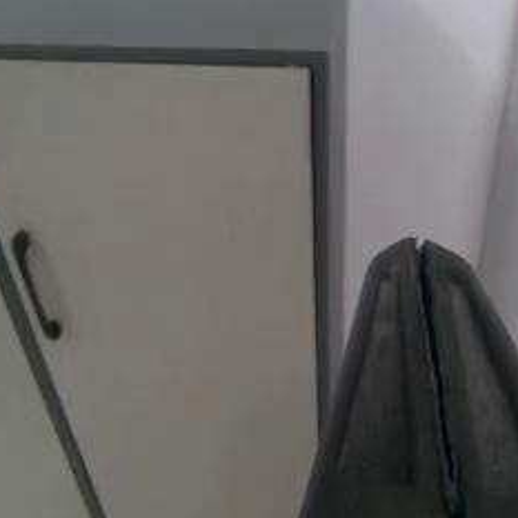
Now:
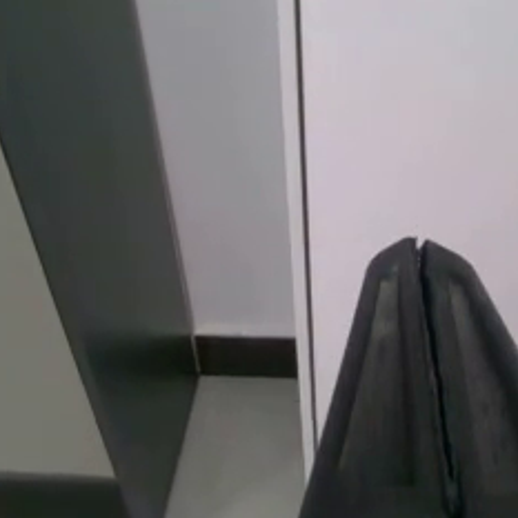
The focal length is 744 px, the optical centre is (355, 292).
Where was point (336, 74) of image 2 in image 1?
out of view
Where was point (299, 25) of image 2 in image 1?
out of view
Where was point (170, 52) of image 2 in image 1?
[373, 217]
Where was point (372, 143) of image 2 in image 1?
out of view
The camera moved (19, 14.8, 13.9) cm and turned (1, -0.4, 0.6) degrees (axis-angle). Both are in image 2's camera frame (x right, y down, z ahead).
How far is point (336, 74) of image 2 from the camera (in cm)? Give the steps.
Match in image 1: out of view, so can't triangulate
Depth by eye ≈ 40.4 cm
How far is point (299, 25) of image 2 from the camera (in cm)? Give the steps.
Match in image 1: out of view, so can't triangulate
Depth by eye ≈ 38.8 cm
